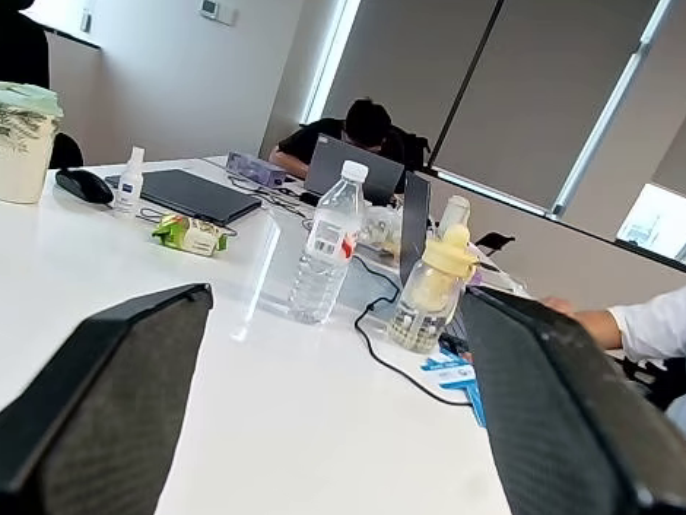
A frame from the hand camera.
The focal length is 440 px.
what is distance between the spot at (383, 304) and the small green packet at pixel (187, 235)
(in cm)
37.3 centimetres
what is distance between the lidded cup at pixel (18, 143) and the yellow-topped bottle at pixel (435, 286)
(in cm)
62.5 centimetres
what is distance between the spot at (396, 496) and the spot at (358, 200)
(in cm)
36.5 centimetres
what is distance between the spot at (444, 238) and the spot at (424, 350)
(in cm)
17.8 centimetres
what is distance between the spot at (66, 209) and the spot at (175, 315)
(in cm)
76.1 centimetres
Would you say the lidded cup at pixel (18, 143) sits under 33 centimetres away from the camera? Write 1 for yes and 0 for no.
0
